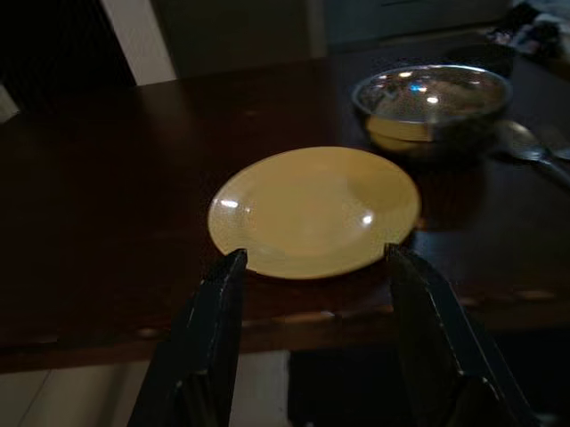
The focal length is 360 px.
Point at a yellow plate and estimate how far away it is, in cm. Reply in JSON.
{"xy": [315, 213], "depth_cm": 37.4}
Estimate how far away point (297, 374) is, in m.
0.912
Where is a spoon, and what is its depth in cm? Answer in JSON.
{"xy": [523, 146], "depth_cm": 40.6}
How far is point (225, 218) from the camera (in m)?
0.371
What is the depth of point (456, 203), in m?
0.356
